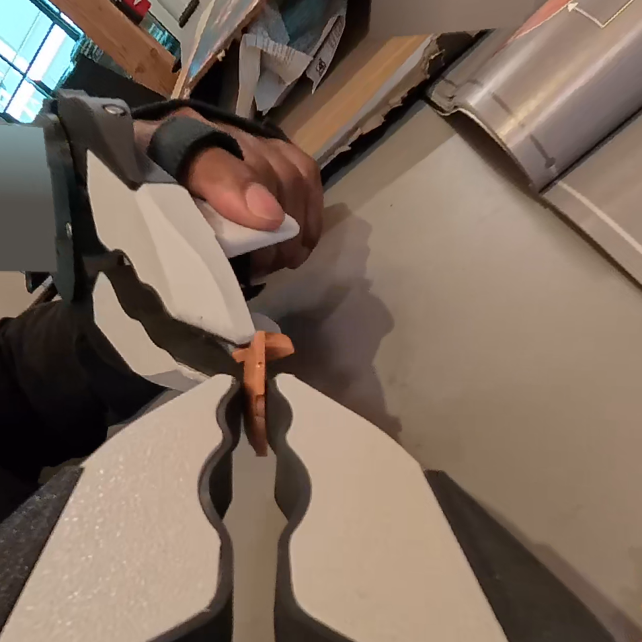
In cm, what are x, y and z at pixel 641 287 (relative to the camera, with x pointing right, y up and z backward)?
(8.8, 0.7, -16.9)

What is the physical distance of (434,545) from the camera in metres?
0.079

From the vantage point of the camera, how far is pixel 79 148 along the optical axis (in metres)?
0.194

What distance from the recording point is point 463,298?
215 millimetres

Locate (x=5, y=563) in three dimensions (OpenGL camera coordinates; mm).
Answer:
(-44, -34, -67)

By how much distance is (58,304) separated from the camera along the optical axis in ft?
1.237

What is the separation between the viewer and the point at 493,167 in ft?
0.821

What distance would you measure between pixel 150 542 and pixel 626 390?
13.1cm

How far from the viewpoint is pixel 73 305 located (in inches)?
9.21

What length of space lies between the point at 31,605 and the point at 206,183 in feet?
0.477

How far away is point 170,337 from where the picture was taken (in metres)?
0.168

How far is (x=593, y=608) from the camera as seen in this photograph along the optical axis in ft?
0.406

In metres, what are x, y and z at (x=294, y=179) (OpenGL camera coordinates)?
(-0.013, 0.056, -0.236)

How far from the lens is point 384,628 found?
65 millimetres
